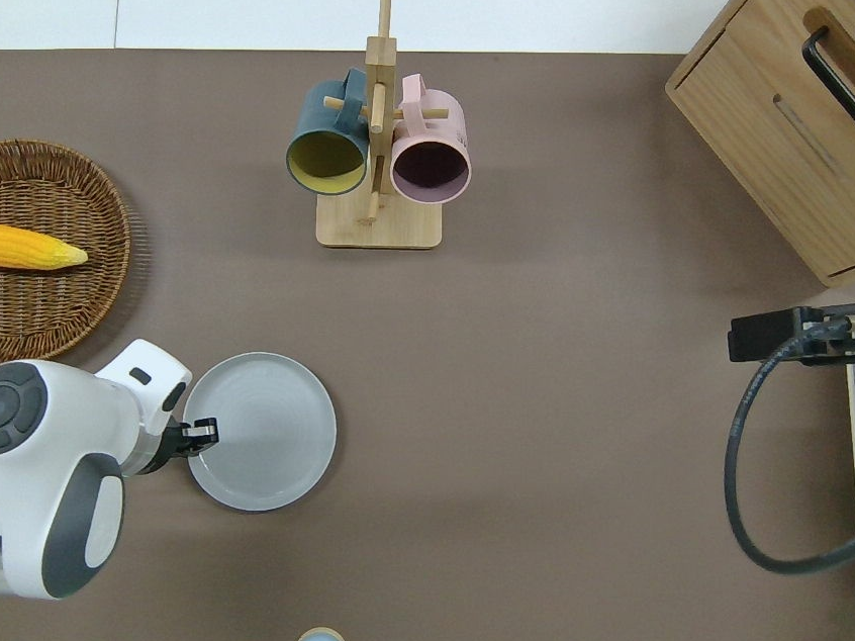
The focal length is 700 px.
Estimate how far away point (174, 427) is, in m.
0.71
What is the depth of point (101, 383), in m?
0.58
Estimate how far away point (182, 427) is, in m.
0.73
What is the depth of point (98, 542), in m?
0.54
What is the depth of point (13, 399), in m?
0.50
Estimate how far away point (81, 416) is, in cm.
53.2
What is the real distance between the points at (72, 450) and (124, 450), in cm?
8.1
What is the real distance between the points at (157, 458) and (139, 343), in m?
0.12
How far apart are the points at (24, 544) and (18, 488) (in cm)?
4.1
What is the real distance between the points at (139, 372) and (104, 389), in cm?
7.4
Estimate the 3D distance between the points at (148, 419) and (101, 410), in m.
0.08
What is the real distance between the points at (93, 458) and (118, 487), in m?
0.04
